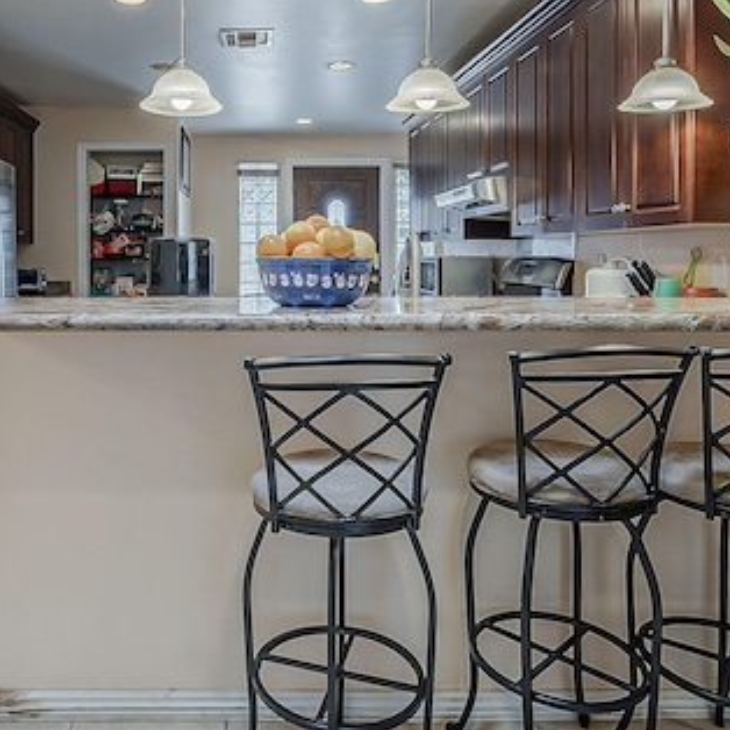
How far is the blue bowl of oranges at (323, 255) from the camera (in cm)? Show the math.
Edge pixels: (256, 255), (376, 255)
Actual size ≈ 30.6 cm
Size in pixels = 376 − 256 = 120 px
Focal length ≈ 750 px
Depth = focal length × actual size / size in pixels = 750 × 30.6 / 120 = 191.2 cm
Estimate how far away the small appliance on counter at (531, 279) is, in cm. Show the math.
Edge pixels: (498, 275), (573, 276)
Actual size ≈ 37.5 cm
Size in pixels = √((573 − 498)² + (276 − 275)²) = 75 px
Depth = focal length × actual size / size in pixels = 750 × 37.5 / 75 = 375.0 cm
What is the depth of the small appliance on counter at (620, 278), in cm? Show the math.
Edge pixels: (584, 277), (656, 277)
Actual size ≈ 28.4 cm
Size in pixels = 656 − 584 = 72 px
Depth = focal length × actual size / size in pixels = 750 × 28.4 / 72 = 295.8 cm
